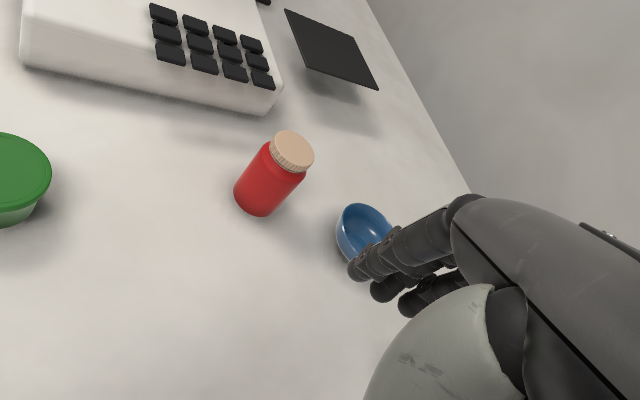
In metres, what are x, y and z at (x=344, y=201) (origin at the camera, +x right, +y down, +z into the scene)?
(0.047, 0.003, 0.782)

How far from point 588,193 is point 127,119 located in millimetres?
1120

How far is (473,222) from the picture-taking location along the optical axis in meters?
0.097

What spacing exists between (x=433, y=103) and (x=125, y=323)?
133.5cm

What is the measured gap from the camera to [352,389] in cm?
56.4

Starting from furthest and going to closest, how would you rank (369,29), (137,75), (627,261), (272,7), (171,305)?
(369,29) > (272,7) > (137,75) > (171,305) > (627,261)

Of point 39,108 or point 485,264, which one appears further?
point 39,108

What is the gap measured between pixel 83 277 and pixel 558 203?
1.169m

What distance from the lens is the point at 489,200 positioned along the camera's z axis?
4.10 inches

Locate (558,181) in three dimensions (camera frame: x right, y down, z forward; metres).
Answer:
(0.672, -0.052, 1.160)

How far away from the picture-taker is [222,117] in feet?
2.363

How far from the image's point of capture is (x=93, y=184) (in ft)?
1.700

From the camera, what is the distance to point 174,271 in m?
0.515

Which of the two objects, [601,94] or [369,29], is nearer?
[601,94]

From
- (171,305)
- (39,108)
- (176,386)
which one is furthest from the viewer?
(39,108)

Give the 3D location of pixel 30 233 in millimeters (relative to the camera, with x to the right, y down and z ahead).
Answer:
(-314, 36, 447)

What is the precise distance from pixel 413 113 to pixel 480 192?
0.378 meters

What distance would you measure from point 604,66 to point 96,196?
123.3cm

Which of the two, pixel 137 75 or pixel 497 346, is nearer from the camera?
pixel 497 346

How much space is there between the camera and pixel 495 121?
1322mm

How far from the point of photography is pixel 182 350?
0.468 meters

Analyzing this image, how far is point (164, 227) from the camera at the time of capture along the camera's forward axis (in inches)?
21.27
